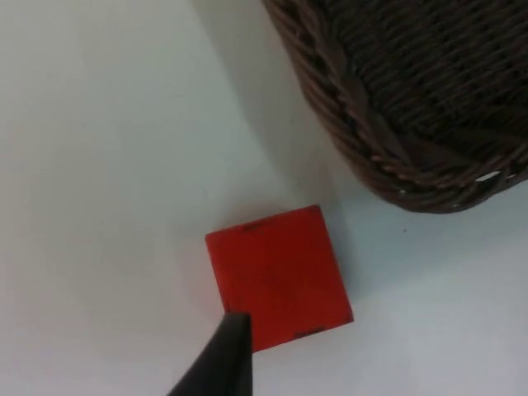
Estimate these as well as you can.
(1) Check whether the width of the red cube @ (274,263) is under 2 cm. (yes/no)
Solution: no
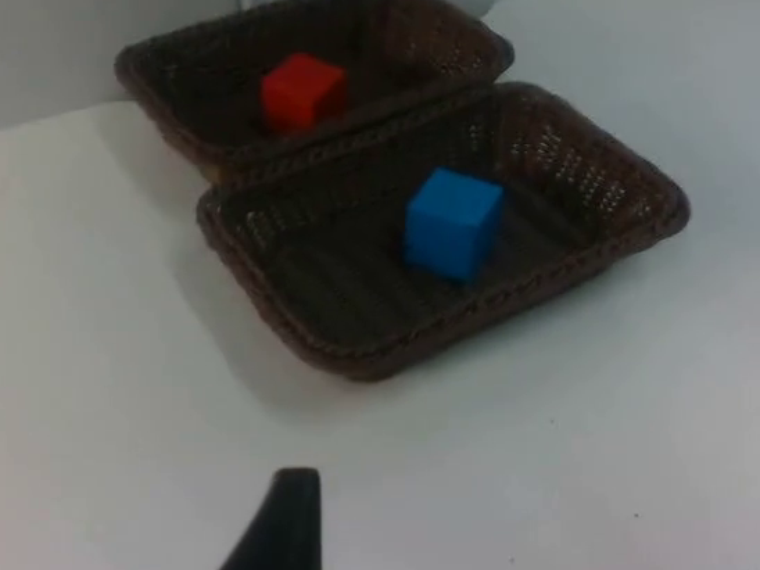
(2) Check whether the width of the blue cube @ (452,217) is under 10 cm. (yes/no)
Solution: yes
